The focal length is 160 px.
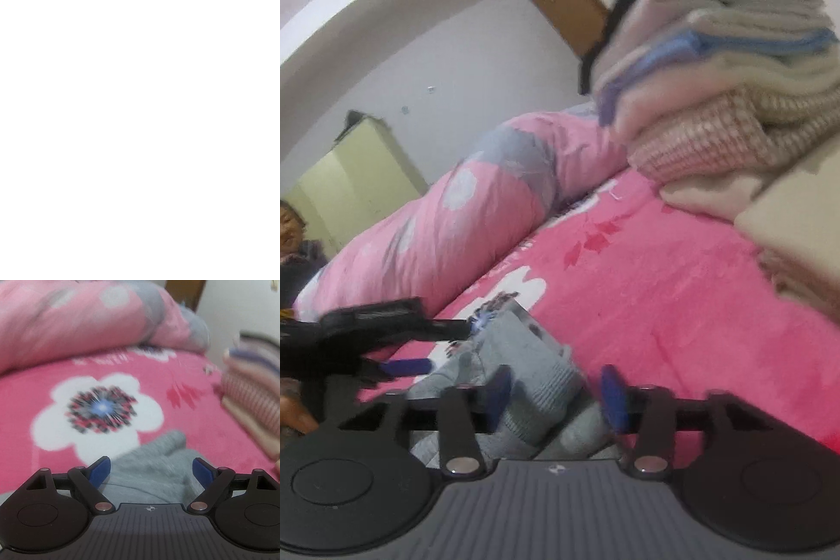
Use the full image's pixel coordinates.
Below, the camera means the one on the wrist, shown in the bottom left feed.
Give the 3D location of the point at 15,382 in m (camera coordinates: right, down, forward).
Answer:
(-0.289, -0.086, 0.284)

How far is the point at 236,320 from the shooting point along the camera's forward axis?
1.10 m

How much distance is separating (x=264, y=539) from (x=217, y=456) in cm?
24.7

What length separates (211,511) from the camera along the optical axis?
59 millimetres

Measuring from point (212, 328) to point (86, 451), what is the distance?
1756 mm

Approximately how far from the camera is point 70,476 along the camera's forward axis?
86mm

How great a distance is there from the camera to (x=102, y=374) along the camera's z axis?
1.210ft

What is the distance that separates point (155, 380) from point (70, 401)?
22.4 centimetres

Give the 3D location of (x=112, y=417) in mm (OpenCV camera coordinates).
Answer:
(-48, -4, 278)

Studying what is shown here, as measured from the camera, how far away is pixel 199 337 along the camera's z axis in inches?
26.52

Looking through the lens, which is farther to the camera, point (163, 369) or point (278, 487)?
point (163, 369)

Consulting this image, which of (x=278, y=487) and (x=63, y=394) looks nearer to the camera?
(x=278, y=487)

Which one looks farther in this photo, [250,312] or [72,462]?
[250,312]

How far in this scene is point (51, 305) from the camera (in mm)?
273

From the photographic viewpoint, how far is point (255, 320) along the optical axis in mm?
919

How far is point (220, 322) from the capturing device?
4.193 ft

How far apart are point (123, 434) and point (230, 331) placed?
1554 millimetres

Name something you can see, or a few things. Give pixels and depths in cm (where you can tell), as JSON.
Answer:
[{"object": "grey knit garment", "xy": [161, 450]}, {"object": "pink flowered bed cover", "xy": [194, 420], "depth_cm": 32.5}]
